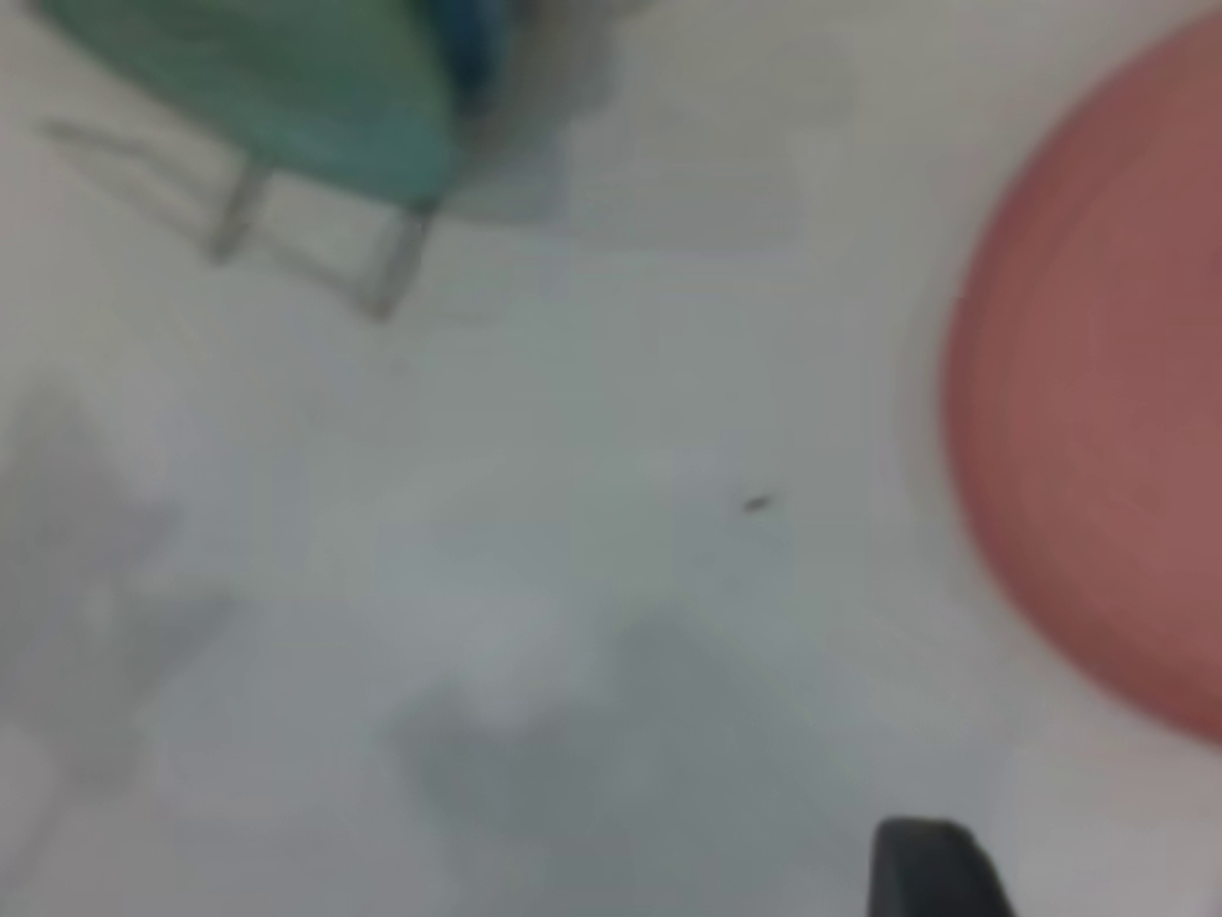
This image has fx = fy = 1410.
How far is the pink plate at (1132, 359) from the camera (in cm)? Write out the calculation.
Real span ~ 16.6 cm
Edges: (1130, 68), (1130, 697)
Span in the image = 697 - 68 = 629 px
Depth = focal length * real span / span in the image = 1410 * 16.6 / 629 = 37.2 cm
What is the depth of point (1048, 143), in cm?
38.5
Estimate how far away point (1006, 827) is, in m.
0.351
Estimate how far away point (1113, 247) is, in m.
0.373
